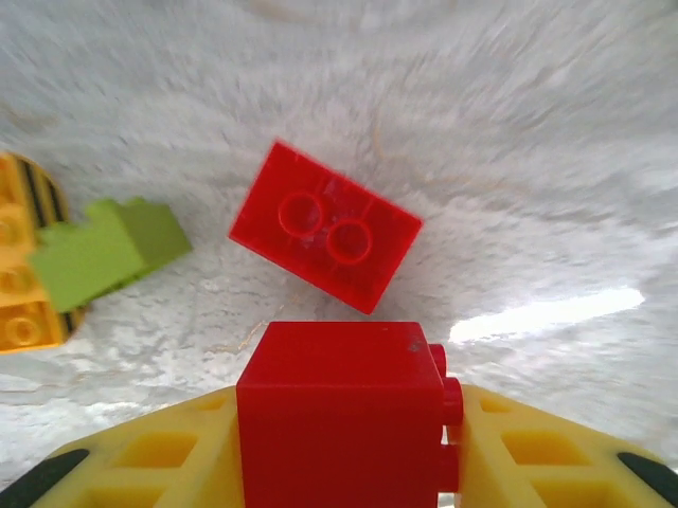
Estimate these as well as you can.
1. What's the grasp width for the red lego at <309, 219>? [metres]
0.031 m
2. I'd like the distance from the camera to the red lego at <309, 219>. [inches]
4.7 in
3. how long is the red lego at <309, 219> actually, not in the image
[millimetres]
48 mm
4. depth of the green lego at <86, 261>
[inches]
4.6 in
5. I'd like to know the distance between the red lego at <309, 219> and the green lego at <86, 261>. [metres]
0.064 m
